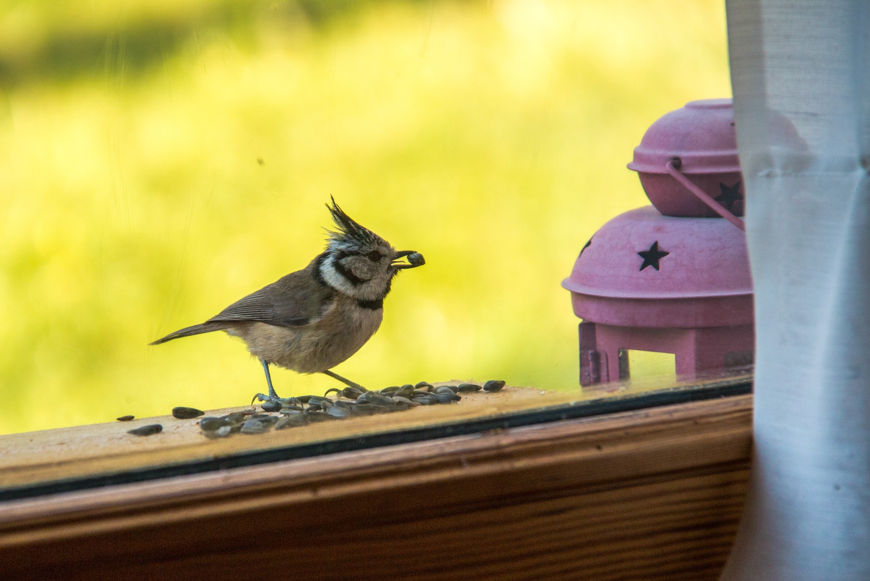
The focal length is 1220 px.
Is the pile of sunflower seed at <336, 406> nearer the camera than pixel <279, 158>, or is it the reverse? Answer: The pile of sunflower seed at <336, 406>
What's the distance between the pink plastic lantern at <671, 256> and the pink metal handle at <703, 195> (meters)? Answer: 0.030 m
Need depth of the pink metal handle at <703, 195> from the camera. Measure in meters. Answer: 0.532 m
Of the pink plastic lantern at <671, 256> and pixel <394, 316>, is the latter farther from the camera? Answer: Yep
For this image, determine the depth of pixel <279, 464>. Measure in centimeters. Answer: 37.4 cm
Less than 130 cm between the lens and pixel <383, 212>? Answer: Yep
